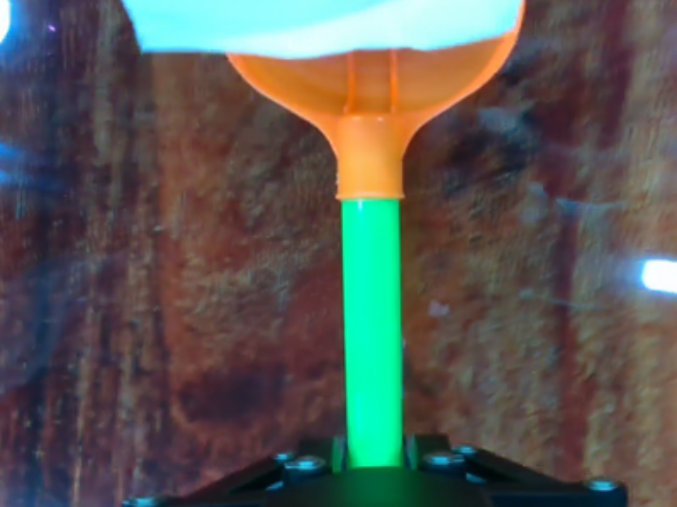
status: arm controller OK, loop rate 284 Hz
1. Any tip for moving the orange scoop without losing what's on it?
Keep it level, move slowly.
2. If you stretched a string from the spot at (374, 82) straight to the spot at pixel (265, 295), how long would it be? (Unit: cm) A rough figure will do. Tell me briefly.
~19 centimetres
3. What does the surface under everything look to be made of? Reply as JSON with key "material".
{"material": "wood"}
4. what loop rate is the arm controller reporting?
284 Hz
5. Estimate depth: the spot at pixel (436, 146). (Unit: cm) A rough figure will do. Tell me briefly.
Its depth is about 32 centimetres.
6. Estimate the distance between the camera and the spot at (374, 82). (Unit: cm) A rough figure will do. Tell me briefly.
Looks like 17 centimetres.
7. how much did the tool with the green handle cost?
Can't tell from the photo.
